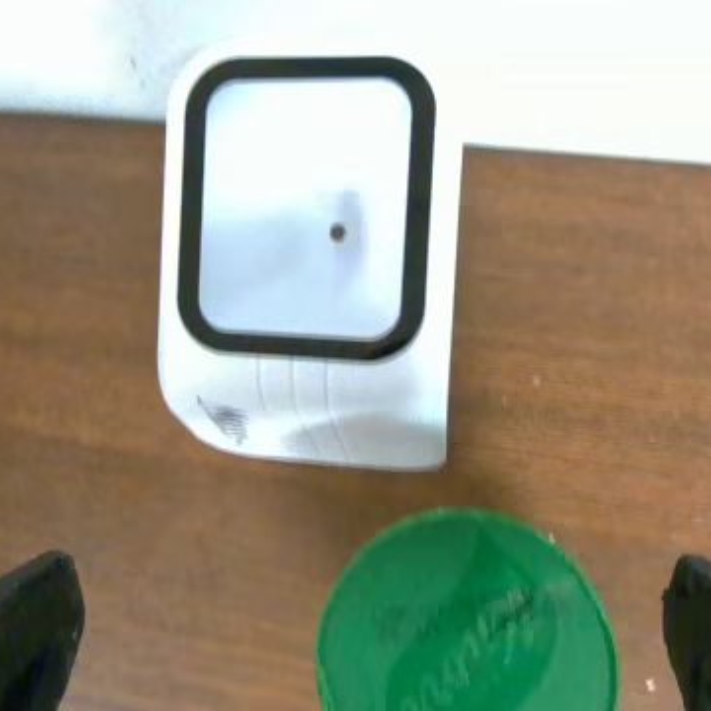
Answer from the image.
* **in-plane offset from the tool axis to the green lid:** Right: 21 mm, down: 40 mm
* **end effector to the green lid axial:** 31 mm
